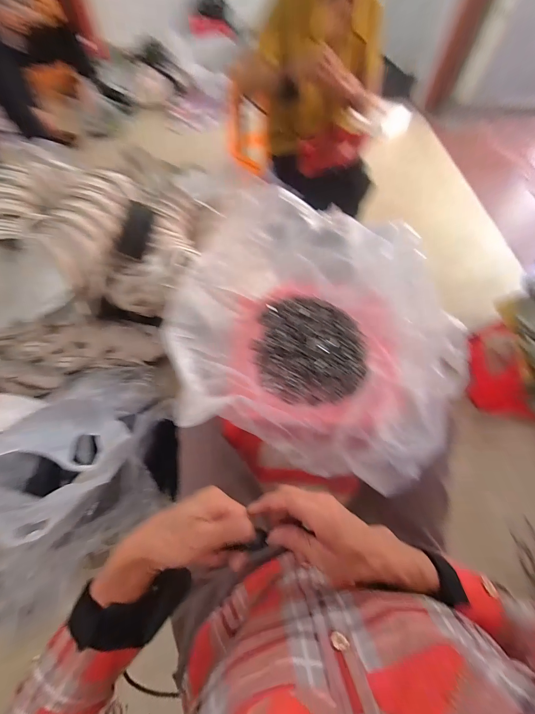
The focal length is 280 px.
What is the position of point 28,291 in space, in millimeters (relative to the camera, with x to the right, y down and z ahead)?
(-601, -164, 705)

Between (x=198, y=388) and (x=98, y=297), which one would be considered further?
(x=98, y=297)

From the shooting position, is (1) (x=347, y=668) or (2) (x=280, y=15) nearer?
(1) (x=347, y=668)

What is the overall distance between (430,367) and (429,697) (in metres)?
0.350

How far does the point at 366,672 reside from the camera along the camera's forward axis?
19.3cm

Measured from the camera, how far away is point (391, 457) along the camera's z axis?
374 millimetres

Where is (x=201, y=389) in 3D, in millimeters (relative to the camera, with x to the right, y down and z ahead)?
(-89, 44, 379)

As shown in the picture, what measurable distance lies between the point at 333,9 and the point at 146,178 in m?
0.789

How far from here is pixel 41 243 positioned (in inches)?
25.72

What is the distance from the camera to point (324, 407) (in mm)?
442

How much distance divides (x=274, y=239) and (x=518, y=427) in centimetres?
108.2

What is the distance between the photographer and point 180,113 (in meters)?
2.031

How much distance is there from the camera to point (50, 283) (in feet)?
2.286

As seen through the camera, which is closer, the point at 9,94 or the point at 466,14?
the point at 9,94

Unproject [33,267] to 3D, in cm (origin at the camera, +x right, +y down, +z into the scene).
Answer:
(-56.5, -21.5, 67.8)

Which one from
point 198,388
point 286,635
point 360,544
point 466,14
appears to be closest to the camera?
point 286,635

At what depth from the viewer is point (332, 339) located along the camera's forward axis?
49.1 cm

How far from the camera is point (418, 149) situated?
1614 millimetres

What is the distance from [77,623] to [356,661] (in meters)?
0.224

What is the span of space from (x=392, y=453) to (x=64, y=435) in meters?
0.608

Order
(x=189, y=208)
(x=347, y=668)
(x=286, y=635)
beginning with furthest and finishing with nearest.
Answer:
(x=189, y=208) > (x=286, y=635) > (x=347, y=668)

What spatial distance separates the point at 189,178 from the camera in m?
1.236

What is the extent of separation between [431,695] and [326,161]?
1.194 meters
